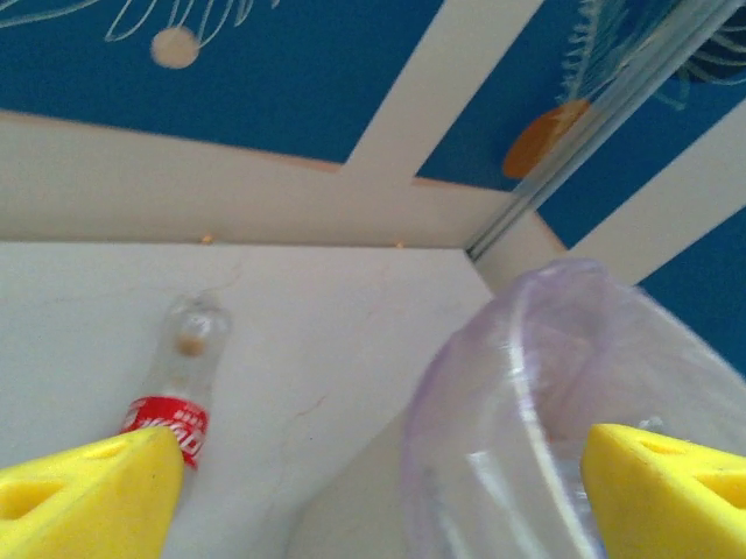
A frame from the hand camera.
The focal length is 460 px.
Input: Right or left: which way to slide the gripper toward the red-labelled bottle at pixel x=176, y=408?
Output: Left for the red-labelled bottle at pixel x=176, y=408.
Input: Please estimate how far the red-labelled bottle at pixel x=176, y=408 lies ahead of the gripper tips along its pointing axis. Roughly is fine.
Output: Roughly 198 millimeters.
